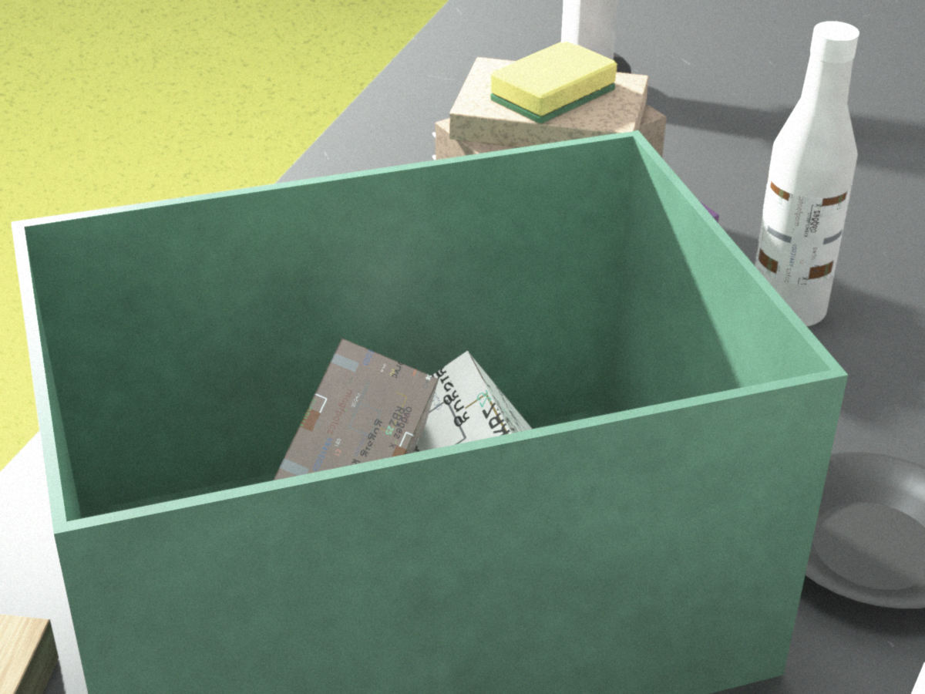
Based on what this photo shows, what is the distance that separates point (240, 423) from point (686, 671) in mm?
325

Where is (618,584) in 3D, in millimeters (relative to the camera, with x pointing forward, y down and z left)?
(752, 122, -80)

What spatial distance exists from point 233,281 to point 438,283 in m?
0.131

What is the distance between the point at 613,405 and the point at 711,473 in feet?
0.984

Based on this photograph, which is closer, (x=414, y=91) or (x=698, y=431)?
(x=698, y=431)

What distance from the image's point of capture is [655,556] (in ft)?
2.456

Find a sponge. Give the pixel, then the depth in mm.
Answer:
[553,82], 1100 mm

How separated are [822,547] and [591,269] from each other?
9.08 inches

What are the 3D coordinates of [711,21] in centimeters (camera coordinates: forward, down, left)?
(157.0, -35.1, -26.8)

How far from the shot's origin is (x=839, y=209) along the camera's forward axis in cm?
106.5

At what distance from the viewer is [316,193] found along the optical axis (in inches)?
33.85

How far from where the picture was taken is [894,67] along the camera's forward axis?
1485mm

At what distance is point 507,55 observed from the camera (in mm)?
1498

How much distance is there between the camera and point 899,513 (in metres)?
0.950

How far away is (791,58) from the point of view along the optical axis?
150.0 centimetres

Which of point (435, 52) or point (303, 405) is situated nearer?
point (303, 405)

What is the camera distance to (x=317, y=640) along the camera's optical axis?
707mm

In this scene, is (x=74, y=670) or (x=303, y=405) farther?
(x=303, y=405)
